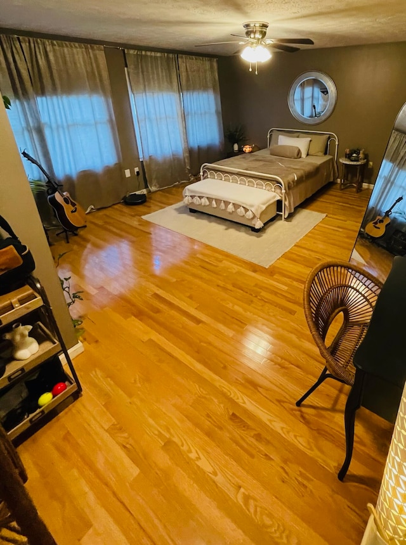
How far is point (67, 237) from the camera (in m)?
3.996
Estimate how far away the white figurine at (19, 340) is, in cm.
147.9
